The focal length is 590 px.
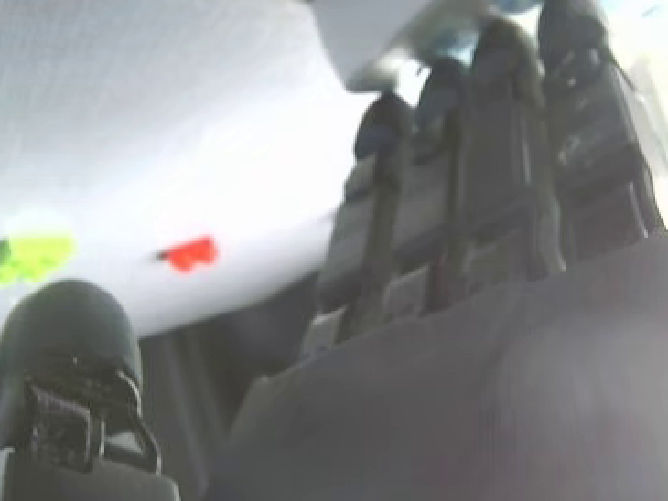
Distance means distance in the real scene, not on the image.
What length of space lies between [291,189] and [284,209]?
0.149ft

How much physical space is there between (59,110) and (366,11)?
0.10m

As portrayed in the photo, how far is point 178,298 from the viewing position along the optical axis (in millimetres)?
586

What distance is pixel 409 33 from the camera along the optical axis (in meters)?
0.13

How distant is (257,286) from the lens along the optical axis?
0.71m

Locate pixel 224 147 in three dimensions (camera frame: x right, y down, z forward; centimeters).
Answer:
(-4.6, -4.4, 25.1)

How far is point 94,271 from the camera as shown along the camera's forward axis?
1.198 ft

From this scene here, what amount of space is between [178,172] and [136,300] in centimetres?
27.3

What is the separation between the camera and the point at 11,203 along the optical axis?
225 millimetres

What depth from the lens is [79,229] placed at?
11.06 inches

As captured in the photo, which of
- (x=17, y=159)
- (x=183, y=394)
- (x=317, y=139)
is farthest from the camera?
(x=183, y=394)

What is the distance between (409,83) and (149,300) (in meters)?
0.43

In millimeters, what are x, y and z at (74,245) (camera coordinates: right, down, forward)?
(-127, -3, 299)

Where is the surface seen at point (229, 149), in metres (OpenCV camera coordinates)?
(-0.045, -0.044, 0.257)

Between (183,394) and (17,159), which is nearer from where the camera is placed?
(17,159)

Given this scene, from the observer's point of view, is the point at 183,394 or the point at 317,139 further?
the point at 183,394

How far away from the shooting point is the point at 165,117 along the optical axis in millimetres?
205

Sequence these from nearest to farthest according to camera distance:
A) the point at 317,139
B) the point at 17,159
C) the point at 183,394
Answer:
the point at 17,159 < the point at 317,139 < the point at 183,394

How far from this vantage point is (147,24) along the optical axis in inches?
5.95

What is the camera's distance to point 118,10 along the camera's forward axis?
14.2 centimetres

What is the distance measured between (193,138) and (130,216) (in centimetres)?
7.9
